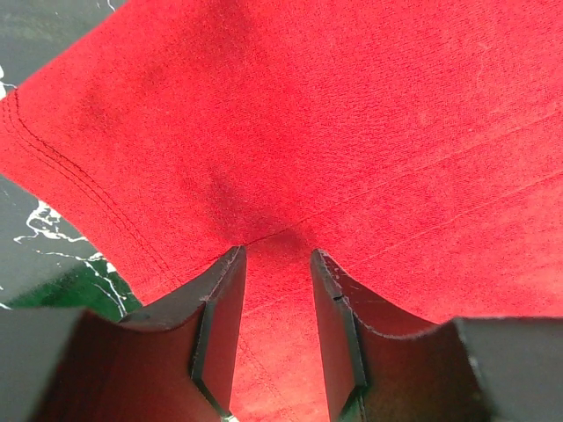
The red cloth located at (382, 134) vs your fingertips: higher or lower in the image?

higher

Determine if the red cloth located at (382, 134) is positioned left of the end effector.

no

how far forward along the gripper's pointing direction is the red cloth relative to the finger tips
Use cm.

3 centimetres

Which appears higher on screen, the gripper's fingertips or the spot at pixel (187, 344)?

the gripper's fingertips

